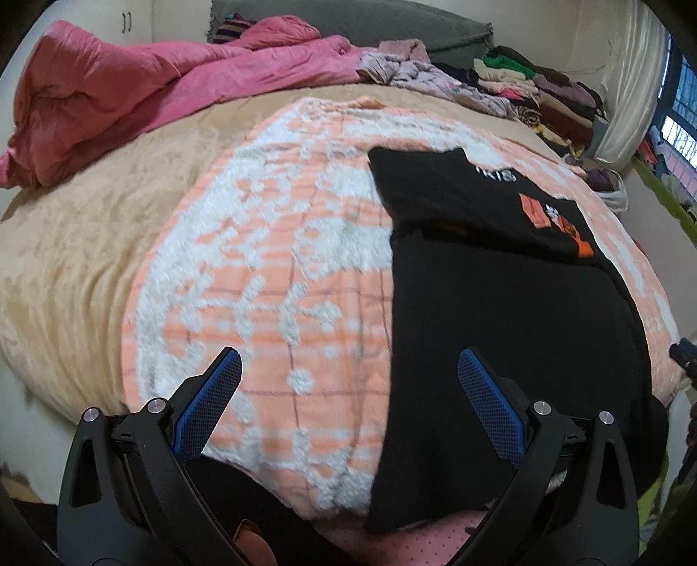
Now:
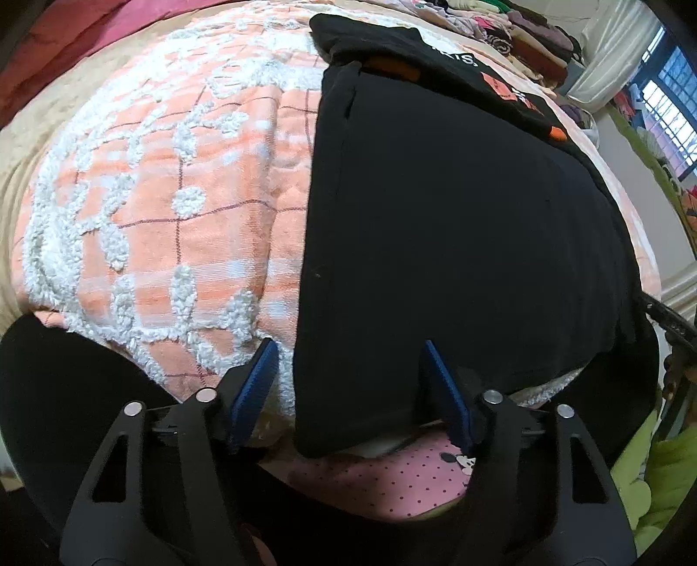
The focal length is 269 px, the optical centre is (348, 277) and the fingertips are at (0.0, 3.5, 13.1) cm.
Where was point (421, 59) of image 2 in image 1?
[470, 221]
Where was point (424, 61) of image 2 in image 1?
[473, 221]
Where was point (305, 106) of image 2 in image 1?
[381, 293]
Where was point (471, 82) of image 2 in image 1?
[511, 232]
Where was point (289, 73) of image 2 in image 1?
[361, 241]
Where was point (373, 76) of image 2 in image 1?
[431, 243]
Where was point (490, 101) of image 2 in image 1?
[526, 245]
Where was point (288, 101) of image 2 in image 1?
[367, 288]
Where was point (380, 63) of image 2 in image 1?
[436, 228]
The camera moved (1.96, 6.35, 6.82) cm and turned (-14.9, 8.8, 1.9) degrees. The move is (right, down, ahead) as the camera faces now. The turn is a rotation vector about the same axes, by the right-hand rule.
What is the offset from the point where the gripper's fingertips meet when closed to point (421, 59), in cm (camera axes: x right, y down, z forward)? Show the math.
In image 1: (470, 221)
Lens distortion: too large to triangulate
Estimated depth ~ 16.6 cm
Right of the camera ~ 6.2 cm
Down from the camera ~ -18.5 cm
Offset = (right, down, depth) - fingertips = (6.2, -18.5, 16.6) - (0.0, 3.5, 13.1) = (6.2, -22.0, 3.5) cm
Between the fingers? no
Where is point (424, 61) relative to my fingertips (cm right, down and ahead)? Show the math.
In image 1: (473, 221)
Lens distortion: too large to triangulate
Estimated depth ~ 16.7 cm
Right of the camera ~ 6.5 cm
Down from the camera ~ -18.5 cm
Offset = (right, down, depth) - fingertips = (6.5, -18.5, 16.7) - (0.0, 3.5, 13.1) = (6.5, -22.0, 3.6) cm
Between the fingers? no
